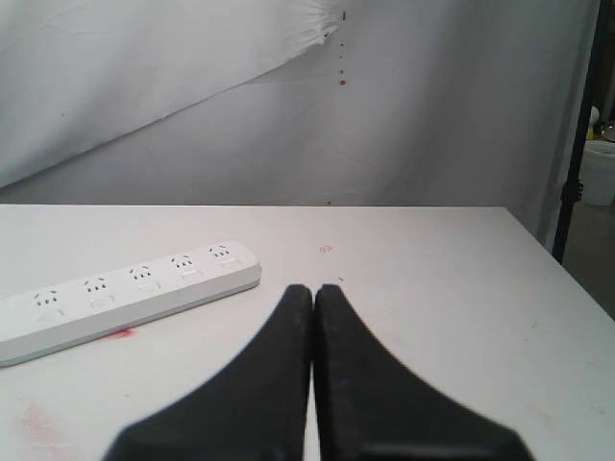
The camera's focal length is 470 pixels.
For alignment with the power strip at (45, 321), what lateral step should the arm take (inches)? Leave out the unit. Count right as positive.
-8.5

Quick check: fingertips to the power strip, along the approach axis, how far (inches)? Leave out the unit.
9.6

